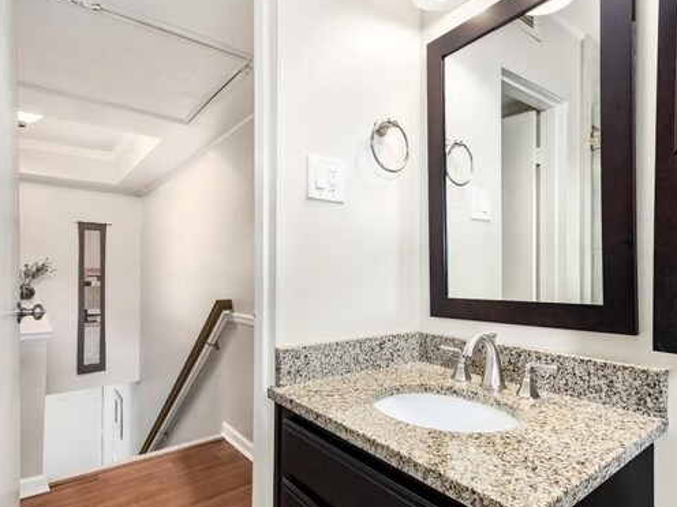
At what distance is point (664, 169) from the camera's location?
0.66 meters

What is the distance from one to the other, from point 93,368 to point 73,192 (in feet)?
6.14

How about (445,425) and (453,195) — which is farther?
(453,195)

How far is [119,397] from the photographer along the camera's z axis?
16.1 ft

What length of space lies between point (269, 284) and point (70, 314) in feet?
14.2

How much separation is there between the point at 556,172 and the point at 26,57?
7.56ft

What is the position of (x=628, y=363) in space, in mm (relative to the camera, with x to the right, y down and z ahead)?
(624, 236, 810)

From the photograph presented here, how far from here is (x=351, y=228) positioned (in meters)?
1.22

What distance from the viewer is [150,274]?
4.44m

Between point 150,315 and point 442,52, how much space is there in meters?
4.12

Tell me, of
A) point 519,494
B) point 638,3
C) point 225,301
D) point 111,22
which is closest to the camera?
point 519,494

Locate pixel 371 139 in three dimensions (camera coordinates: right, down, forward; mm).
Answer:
(109, -354, 1260)

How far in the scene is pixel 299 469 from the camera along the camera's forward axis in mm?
949

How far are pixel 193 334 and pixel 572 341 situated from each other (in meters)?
2.92

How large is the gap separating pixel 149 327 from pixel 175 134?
7.94 ft

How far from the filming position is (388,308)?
4.25 ft

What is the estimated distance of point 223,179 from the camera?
281 centimetres

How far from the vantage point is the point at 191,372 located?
2.97m

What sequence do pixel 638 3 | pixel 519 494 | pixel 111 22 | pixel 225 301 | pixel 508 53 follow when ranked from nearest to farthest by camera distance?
pixel 519 494 < pixel 638 3 < pixel 508 53 < pixel 111 22 < pixel 225 301

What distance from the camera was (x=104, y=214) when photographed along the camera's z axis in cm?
466

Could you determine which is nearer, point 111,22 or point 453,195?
point 453,195

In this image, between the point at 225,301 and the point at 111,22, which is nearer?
the point at 111,22

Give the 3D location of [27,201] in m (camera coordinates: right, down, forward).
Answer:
(-3.02, -0.51, 4.26)
